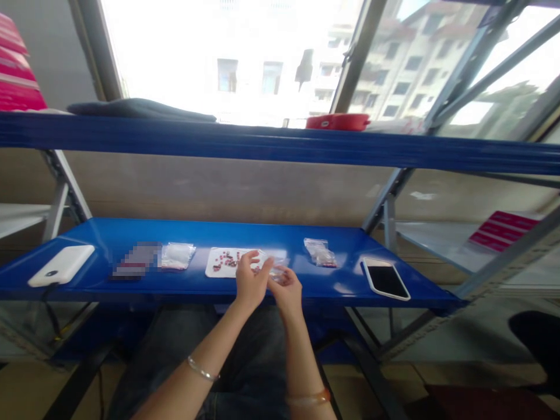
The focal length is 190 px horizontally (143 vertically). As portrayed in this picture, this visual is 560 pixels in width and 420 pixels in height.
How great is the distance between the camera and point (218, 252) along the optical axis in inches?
20.64

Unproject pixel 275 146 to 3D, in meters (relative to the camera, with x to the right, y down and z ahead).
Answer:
(-0.008, -0.102, 0.228)

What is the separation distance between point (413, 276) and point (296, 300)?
1.491 feet

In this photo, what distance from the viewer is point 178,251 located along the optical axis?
1.594 feet

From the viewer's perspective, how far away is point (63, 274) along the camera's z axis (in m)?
0.318

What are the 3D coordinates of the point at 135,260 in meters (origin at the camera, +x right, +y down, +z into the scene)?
(-0.385, 0.180, 0.427)

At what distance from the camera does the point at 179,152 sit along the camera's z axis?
21.6cm

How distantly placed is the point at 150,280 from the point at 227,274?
0.190m

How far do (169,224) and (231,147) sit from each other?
0.702 m

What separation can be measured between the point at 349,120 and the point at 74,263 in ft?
2.210

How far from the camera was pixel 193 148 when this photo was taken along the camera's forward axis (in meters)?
0.218

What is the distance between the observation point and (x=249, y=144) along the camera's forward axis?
22.4 centimetres

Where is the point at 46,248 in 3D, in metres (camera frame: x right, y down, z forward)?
(-0.750, 0.165, 0.458)

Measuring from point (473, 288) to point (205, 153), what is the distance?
2.273ft

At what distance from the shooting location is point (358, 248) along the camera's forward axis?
2.957 feet

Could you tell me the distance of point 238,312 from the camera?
0.297 meters

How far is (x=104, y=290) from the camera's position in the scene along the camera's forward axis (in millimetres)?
366
